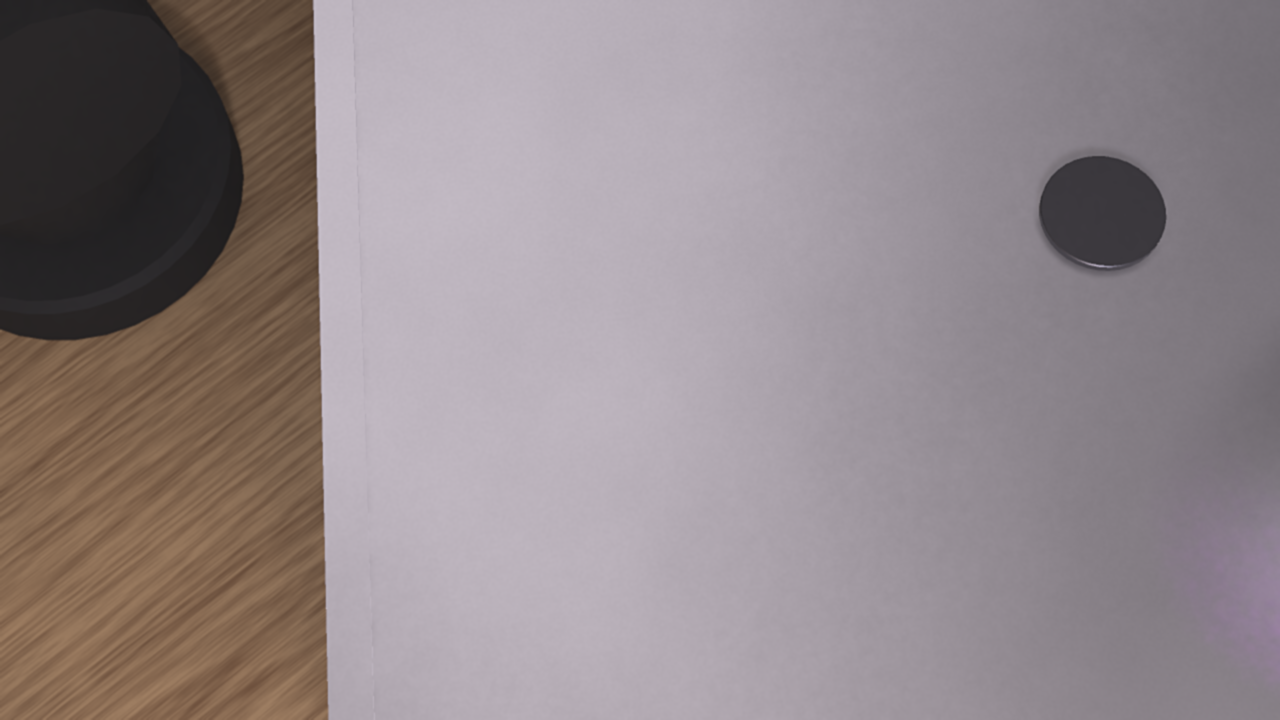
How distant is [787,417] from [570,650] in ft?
0.202

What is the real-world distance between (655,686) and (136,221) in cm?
50.5

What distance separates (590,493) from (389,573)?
4.1 cm

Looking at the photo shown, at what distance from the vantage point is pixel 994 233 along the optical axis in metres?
0.391

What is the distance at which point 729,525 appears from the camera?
36.8 centimetres

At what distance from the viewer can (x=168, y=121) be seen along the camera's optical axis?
81.9 centimetres

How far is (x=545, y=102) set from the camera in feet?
1.328

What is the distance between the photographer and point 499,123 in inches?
15.86

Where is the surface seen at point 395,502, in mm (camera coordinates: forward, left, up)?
(371, 47, -27)

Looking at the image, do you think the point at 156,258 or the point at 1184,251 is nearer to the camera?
the point at 1184,251

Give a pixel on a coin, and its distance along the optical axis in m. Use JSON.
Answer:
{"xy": [1102, 213], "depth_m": 0.390}

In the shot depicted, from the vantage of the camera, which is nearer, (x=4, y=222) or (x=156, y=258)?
(x=4, y=222)

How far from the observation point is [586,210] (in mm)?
395

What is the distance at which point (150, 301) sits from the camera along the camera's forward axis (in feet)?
2.648

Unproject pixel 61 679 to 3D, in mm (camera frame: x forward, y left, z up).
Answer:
(762, 226, -125)

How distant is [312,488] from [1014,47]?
1.488ft

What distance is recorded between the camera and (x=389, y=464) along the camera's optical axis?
0.374 m
